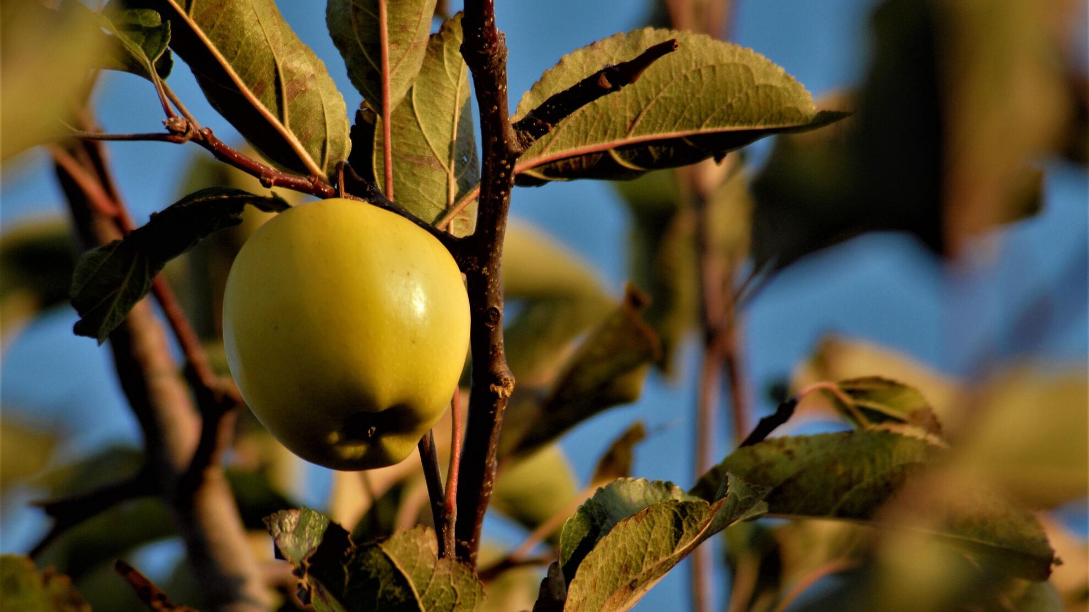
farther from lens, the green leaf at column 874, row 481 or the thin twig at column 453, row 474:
The green leaf.
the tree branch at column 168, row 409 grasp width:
30 mm.
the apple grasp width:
66 mm.
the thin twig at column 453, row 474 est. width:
3 mm.
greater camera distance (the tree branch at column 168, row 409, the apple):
The tree branch.
